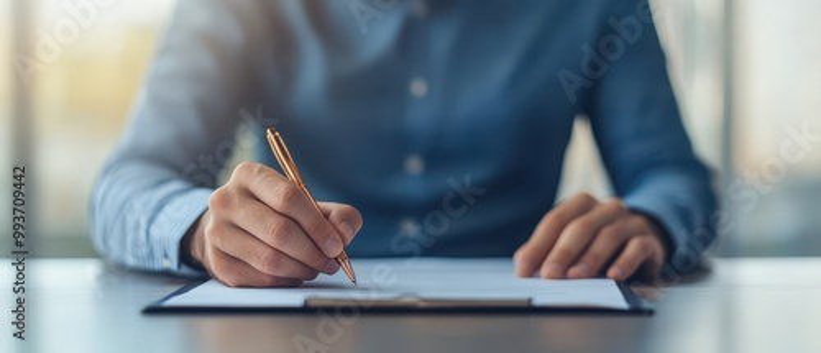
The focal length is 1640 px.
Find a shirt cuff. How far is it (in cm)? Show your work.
Pixel: (178, 229)
Edges: (166, 271), (189, 189)
Size in the image = sqrt((189 - 166)^2 + (271 - 189)^2) = 85 px
True size ≈ 6.6 cm
Distance from the camera = focal length * true size / size in the image = 1640 * 6.6 / 85 = 127.3 cm
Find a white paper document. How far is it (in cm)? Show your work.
Pixel: (416, 288)
Edges: (160, 304), (616, 284)
Size in the image = sqrt((616 - 160)^2 + (304 - 284)^2) = 456 px
True size ≈ 30.6 cm
Distance from the camera = focal length * true size / size in the image = 1640 * 30.6 / 456 = 110.1 cm
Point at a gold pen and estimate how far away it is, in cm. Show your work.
Pixel: (298, 179)
Edges: (268, 128), (355, 284)
Size in the image = sqrt((355 - 268)^2 + (284 - 128)^2) = 179 px
True size ≈ 12.1 cm
Distance from the camera = focal length * true size / size in the image = 1640 * 12.1 / 179 = 110.9 cm
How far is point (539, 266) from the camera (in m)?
1.178
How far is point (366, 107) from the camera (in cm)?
168.9
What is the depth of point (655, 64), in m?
1.695
